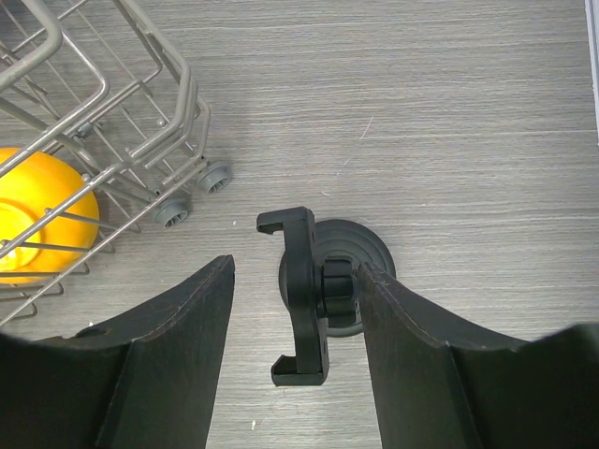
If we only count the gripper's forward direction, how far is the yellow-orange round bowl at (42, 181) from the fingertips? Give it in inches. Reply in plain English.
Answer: In the gripper's forward direction, the gap from the tips to the yellow-orange round bowl at (42, 181) measures 4.5in.
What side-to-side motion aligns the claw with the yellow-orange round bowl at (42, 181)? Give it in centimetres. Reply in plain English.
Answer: In the left-right direction, the yellow-orange round bowl at (42, 181) is displaced from the claw by 19.0cm to the left.
